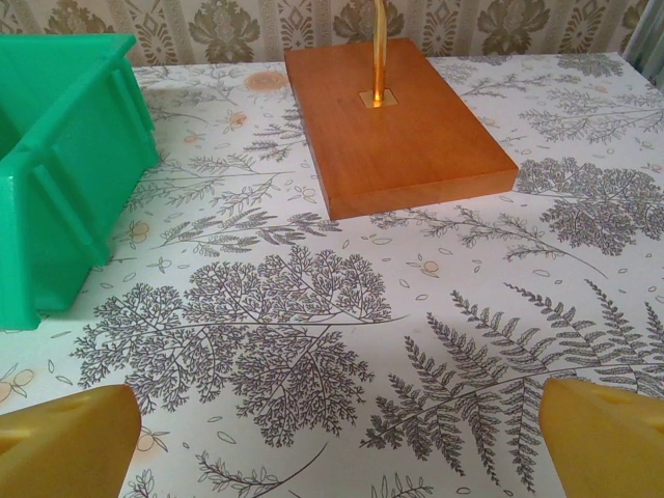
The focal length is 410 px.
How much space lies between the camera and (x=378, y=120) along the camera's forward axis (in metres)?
0.29

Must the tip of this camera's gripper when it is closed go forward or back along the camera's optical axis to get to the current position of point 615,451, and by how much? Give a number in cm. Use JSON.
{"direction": "back", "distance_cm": 2.3}

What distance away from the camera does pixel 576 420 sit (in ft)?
0.27

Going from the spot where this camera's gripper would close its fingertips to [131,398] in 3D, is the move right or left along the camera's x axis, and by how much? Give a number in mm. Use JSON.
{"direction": "left", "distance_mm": 48}

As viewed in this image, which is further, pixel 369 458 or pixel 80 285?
pixel 80 285

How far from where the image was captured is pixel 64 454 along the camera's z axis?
2.74 inches

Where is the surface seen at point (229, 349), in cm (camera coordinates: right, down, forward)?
(-5.0, 4.8, 19.3)

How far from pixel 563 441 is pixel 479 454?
84 mm

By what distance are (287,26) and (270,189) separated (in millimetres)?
218

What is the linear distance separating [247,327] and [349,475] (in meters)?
0.08

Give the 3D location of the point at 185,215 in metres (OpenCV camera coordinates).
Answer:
(-0.095, -0.021, 0.256)

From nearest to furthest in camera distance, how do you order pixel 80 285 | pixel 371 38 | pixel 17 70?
1. pixel 80 285
2. pixel 17 70
3. pixel 371 38

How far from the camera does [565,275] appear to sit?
0.708 feet

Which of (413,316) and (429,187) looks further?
(429,187)

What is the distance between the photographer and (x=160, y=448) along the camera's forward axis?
0.16 meters

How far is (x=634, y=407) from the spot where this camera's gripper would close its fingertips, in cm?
5.8

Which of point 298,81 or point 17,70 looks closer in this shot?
point 17,70

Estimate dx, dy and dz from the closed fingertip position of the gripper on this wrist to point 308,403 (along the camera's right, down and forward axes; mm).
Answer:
(-13, 31, 82)

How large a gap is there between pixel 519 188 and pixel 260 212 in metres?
0.17

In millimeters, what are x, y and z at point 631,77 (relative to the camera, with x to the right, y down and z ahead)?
(266, -154, 359)

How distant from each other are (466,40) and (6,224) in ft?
1.35

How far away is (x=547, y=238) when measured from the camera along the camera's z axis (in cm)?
23.4

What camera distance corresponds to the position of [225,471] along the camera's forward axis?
0.16 metres

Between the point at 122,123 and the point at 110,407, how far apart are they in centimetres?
21.1

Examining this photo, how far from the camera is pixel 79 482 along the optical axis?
0.07m

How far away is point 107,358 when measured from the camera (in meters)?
0.19

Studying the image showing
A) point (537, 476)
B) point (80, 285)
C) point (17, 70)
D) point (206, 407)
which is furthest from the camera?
point (17, 70)
